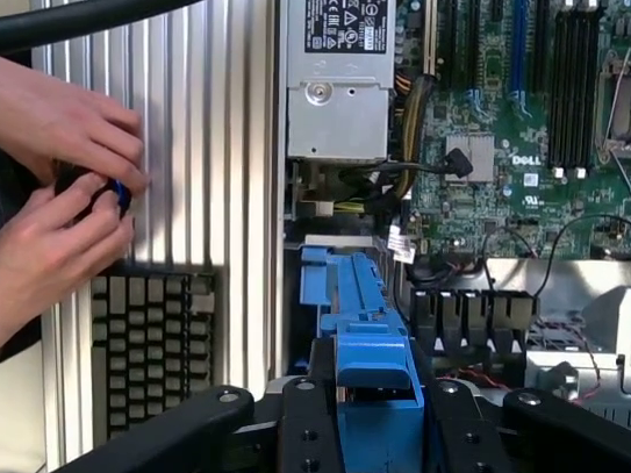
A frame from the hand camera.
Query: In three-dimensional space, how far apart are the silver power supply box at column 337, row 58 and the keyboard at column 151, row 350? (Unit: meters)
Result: 0.332m
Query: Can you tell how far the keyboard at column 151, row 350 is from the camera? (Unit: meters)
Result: 0.455m
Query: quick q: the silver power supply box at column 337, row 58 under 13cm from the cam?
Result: no
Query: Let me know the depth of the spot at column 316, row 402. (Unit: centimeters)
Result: 10.1cm
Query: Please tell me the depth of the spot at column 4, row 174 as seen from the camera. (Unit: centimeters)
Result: 42.8cm
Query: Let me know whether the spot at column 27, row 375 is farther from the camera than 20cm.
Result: yes
